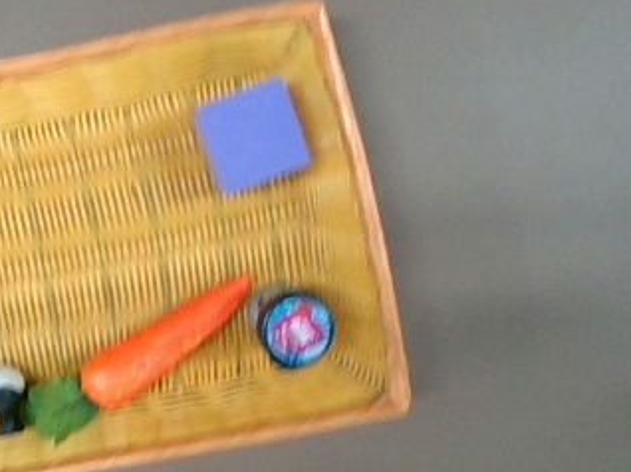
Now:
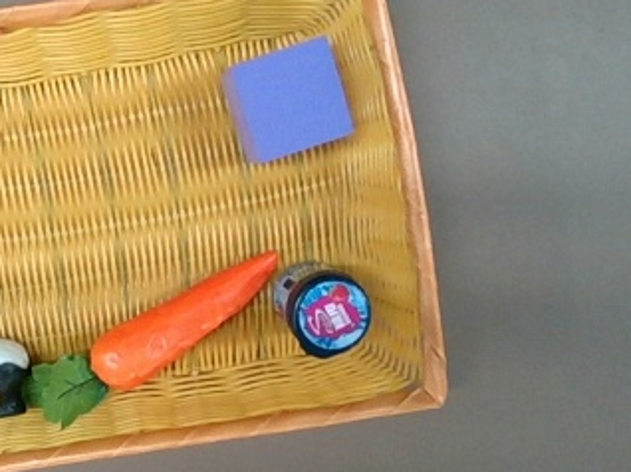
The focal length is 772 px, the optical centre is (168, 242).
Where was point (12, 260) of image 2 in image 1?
[7, 291]
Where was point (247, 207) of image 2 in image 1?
[221, 234]
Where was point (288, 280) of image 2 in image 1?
[261, 300]
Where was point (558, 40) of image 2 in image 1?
[503, 68]
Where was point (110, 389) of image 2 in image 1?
[100, 407]
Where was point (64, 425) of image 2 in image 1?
[58, 441]
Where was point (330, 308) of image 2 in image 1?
[295, 324]
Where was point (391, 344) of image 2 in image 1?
[359, 355]
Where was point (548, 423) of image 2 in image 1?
[516, 426]
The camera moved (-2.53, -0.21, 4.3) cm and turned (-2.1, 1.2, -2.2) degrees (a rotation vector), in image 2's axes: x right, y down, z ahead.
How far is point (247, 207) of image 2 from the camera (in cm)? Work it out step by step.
In image 1: (221, 234)
Lens distortion: small
Corrected for the turn = (221, 234) rotated by (2.1, -1.2, 2.2) degrees = (206, 207)
Disparity in x = 206 - 247 = -41 px
Pixels from centre = 206 - 168 = 38 px
Depth = (focal length · move right - pixels from centre · move ahead) / disparity = (772 · (-2.53) - 38 · 4.3) / (-41) = (-1953.16 - 163.4) / (-41) = -2116.56 / (-41) = 51.6 cm
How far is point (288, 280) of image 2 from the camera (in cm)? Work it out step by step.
In image 1: (261, 300)
Lens distortion: small
Corrected for the turn = (261, 300) rotated by (2.1, -1.2, 2.2) degrees = (243, 275)
Disparity in x = 243 - 288 = -45 px
Pixels from centre = 243 - 168 = 75 px
Depth = (focal length · move right - pixels from centre · move ahead) / disparity = (772 · (-2.53) - 75 · 4.3) / (-45) = (-1953.16 - 322.5) / (-45) = -2275.66 / (-45) = 50.6 cm
